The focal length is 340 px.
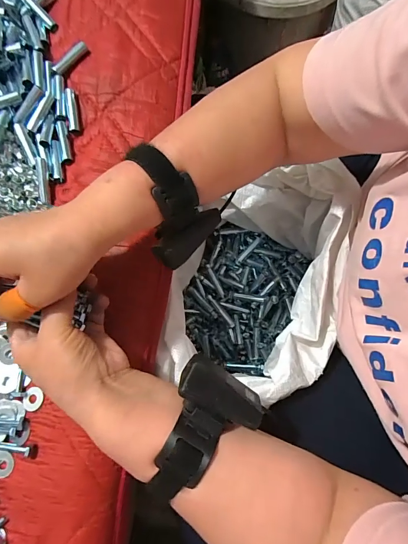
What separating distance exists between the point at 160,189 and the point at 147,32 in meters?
0.265

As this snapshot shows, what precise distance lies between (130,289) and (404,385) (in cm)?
25.3

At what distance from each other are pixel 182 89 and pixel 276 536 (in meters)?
0.439

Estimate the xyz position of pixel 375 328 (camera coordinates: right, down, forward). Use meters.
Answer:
(0.137, 0.045, 0.270)

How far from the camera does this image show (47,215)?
24.9 centimetres

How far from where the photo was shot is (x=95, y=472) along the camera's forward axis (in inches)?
12.22

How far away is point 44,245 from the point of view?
238 mm

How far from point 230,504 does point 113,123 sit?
0.384m

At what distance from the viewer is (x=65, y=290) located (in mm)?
252

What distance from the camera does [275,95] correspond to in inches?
10.77

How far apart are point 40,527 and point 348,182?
0.465 metres

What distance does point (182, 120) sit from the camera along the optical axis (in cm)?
27.7

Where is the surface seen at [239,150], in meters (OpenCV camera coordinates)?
(0.029, -0.101, 0.282)

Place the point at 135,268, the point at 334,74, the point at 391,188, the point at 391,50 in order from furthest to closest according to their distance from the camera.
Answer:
the point at 135,268 → the point at 391,188 → the point at 334,74 → the point at 391,50

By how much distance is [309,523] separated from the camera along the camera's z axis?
0.234 meters

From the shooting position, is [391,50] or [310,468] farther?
[310,468]

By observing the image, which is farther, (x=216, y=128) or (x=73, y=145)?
(x=73, y=145)

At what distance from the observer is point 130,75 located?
39.0 centimetres

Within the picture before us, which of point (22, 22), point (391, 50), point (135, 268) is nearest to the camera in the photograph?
point (391, 50)

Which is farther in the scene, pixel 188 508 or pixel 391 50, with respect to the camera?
pixel 188 508

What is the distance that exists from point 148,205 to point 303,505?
0.246 meters

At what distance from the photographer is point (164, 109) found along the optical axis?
15.31 inches

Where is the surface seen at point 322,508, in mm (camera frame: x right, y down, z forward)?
(86, 172, 246)
